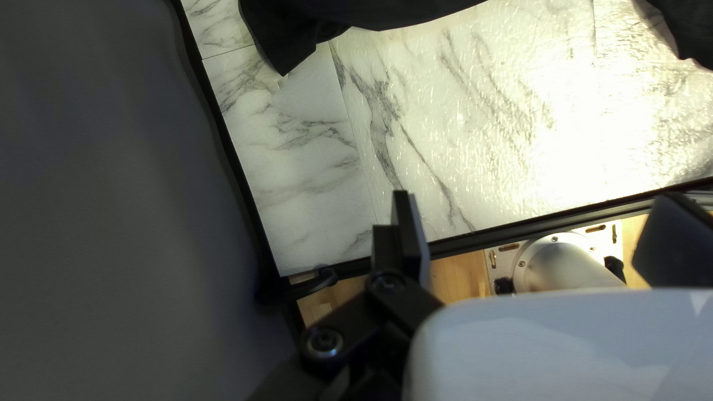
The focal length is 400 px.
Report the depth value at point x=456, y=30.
About 18.9 inches.
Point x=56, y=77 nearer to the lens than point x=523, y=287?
Yes.
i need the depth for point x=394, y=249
About 5.0 inches.
